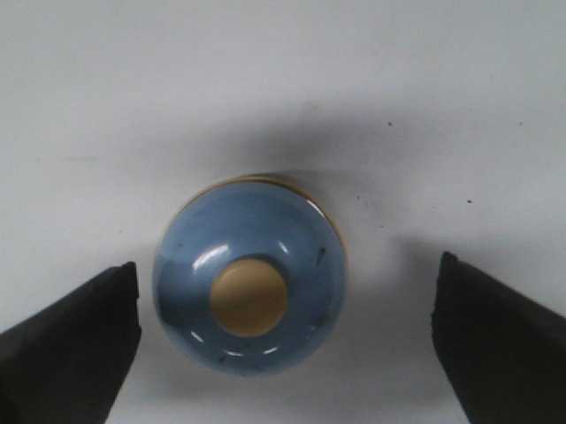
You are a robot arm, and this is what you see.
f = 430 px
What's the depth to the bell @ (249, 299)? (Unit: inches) around 4.4 inches
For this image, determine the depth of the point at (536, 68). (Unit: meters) around 0.160 meters
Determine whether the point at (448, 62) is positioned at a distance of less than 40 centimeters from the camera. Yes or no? yes
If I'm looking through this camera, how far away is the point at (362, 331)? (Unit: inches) around 6.2 inches
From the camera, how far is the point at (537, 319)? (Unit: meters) around 0.074 meters
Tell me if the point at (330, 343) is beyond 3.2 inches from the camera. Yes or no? yes
